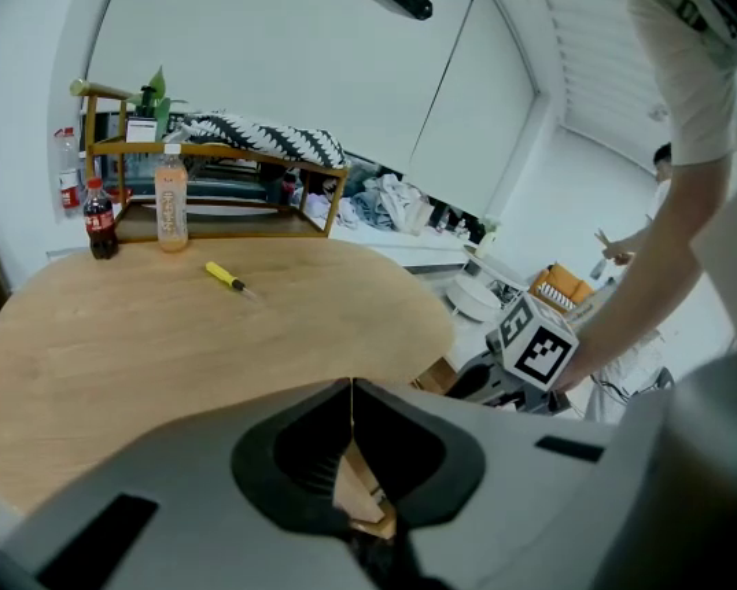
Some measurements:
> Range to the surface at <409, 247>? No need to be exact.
~61 inches.
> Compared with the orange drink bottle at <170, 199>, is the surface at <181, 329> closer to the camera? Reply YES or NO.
YES.
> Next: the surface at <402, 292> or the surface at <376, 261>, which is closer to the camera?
The surface at <402, 292>.
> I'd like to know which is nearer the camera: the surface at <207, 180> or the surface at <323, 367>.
The surface at <323, 367>.
